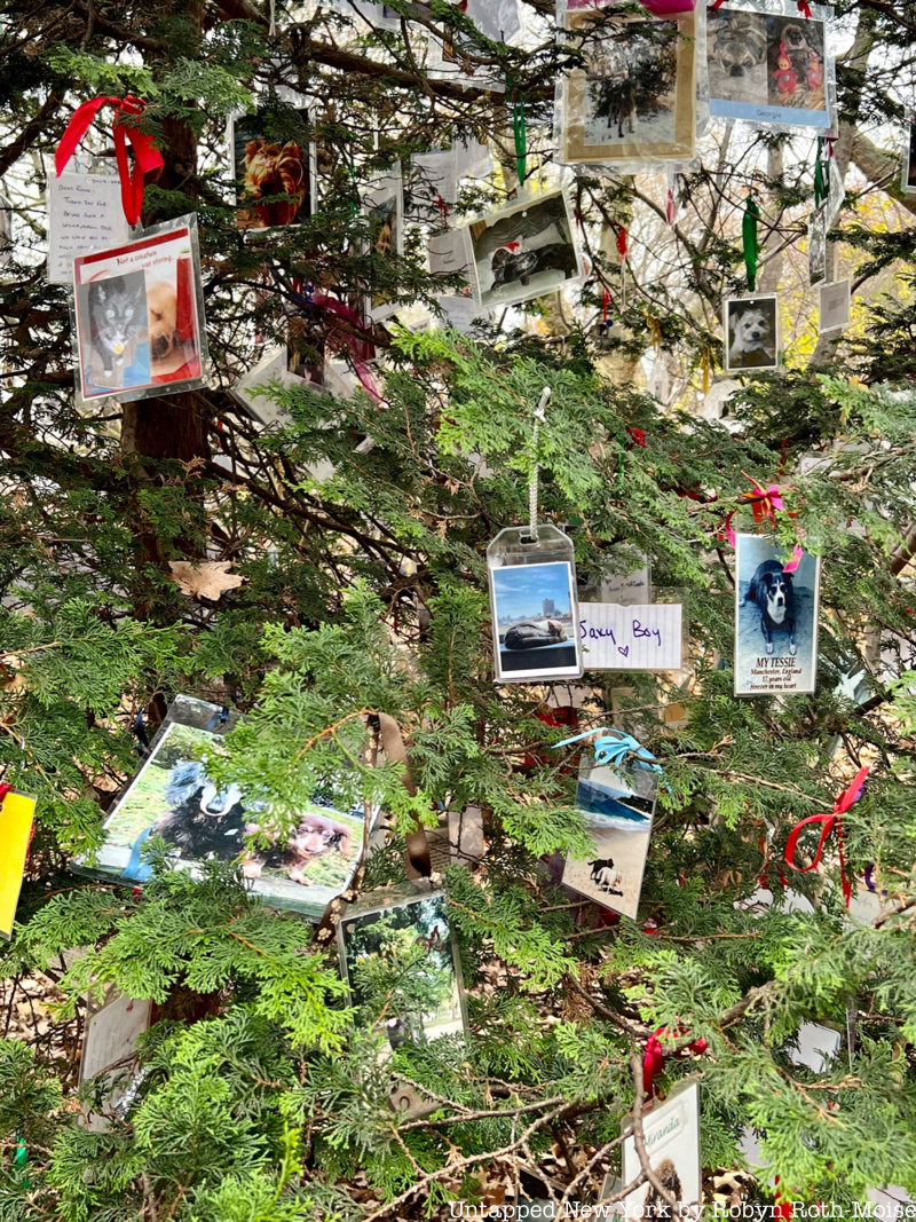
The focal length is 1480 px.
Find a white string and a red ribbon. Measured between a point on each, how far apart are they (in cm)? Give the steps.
White string: pixel (534, 468), depth ~ 102.5 cm
Red ribbon: pixel (827, 832), depth ~ 102.6 cm
Offset in the image plane ~ 32.3 cm
Depth offset = 102.6 - 102.5 = 0.1 cm
Total distance = sqrt(offset in the image plane**2 + depth offset**2) = sqrt(32.3**2 + 0.1**2) = 32.3 cm
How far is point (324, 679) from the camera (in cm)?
95.5
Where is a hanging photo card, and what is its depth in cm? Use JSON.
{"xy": [227, 821], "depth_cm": 115.3}
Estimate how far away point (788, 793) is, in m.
1.101
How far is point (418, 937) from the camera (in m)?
1.066
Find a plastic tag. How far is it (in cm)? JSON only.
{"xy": [534, 605], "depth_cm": 109.2}
